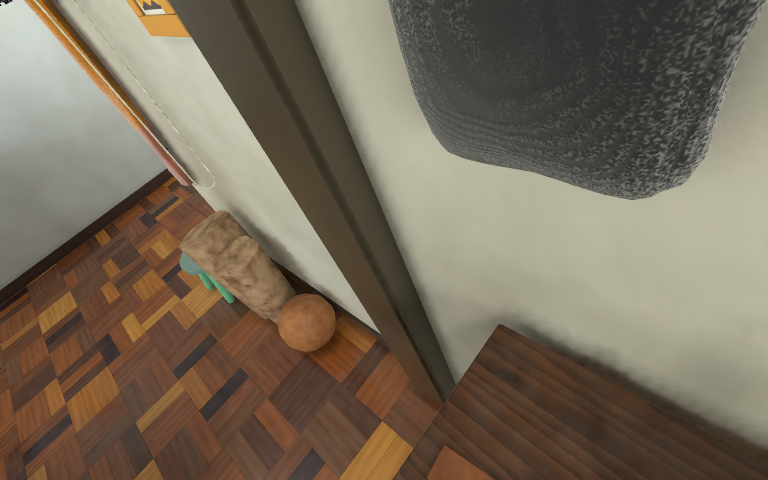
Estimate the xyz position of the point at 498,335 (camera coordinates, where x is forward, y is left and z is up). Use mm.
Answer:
(570, -173, -145)

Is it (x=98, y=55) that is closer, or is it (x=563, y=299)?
(x=563, y=299)

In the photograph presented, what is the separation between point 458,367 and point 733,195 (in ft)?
2.842

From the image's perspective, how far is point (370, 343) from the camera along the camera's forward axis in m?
1.495

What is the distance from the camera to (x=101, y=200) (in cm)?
272.1

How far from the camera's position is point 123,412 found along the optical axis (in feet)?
5.354

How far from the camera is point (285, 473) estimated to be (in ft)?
4.160

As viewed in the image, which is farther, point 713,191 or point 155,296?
point 155,296

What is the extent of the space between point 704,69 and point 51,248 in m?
3.457

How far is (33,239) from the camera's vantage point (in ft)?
8.268

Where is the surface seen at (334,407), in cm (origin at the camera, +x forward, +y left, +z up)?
(136.7, 18.0, -60.9)

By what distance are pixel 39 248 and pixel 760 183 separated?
3.473m

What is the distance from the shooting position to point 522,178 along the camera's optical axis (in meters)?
0.372

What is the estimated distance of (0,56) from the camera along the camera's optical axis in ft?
7.006

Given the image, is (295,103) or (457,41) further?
(295,103)

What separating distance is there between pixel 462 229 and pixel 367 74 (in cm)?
23.2

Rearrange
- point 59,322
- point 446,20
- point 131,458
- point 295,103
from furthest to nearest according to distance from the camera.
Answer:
point 59,322 > point 131,458 > point 295,103 > point 446,20

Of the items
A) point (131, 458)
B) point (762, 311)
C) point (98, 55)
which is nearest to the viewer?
point (762, 311)

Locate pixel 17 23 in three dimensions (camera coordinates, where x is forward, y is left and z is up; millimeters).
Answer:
(2139, 2083, 1231)

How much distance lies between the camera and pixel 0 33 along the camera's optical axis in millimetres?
2106

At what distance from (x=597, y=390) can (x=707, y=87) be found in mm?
427

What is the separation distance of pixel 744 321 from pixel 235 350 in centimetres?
171.4

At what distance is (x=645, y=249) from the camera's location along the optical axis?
336 mm
